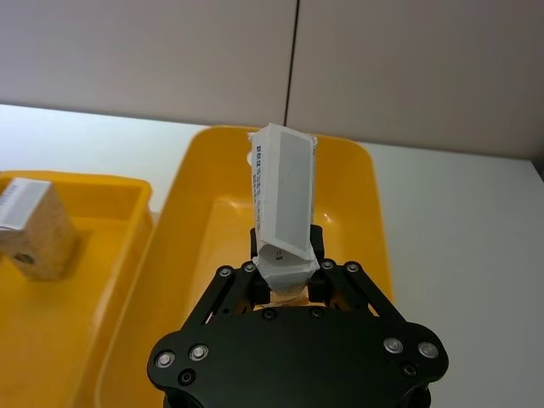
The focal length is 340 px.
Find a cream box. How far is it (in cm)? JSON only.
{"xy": [284, 192], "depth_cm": 14.6}
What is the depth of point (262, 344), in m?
0.114
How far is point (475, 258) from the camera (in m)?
0.446
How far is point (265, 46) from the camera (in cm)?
43.2
